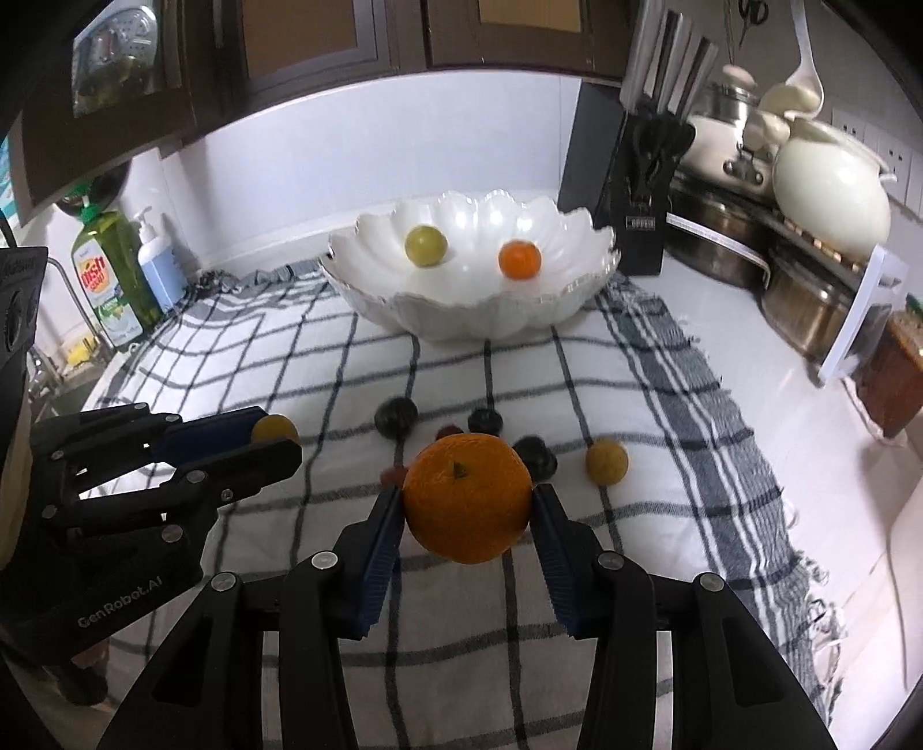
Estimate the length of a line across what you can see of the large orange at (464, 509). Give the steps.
Physical size: about 4.4 cm
Edges: (457, 562), (475, 433)
Apparent size = sqrt((475 - 457)^2 + (562 - 433)^2) = 130 px
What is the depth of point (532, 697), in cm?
11.9
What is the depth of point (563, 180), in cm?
39.5
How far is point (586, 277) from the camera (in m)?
0.23
